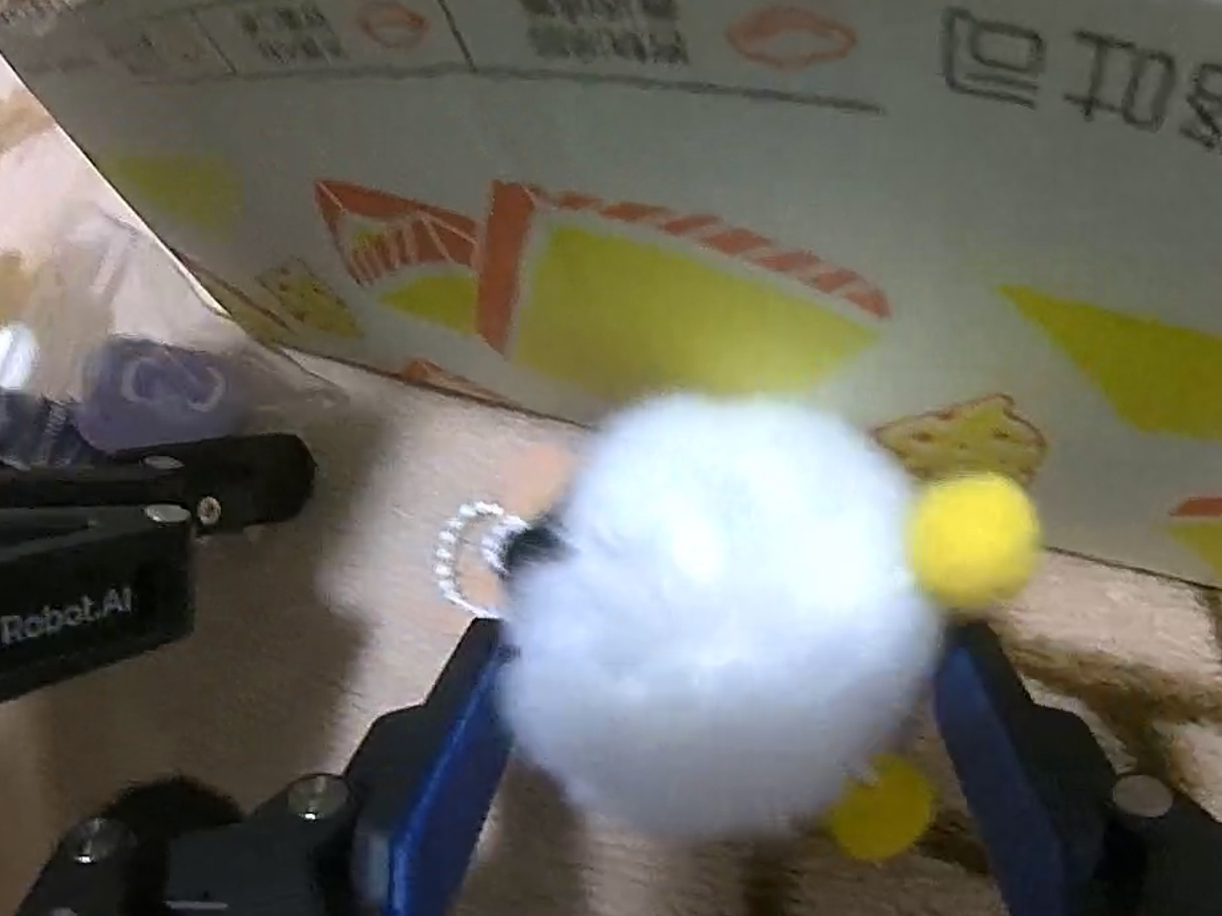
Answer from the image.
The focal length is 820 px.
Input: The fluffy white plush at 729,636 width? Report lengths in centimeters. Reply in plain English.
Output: Looks like 4.7 cm.
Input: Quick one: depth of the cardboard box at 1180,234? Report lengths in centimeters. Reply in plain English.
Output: Maybe 5.7 cm.
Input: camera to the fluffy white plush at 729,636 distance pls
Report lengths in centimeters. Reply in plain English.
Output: It's roughly 8.6 cm from the lens.
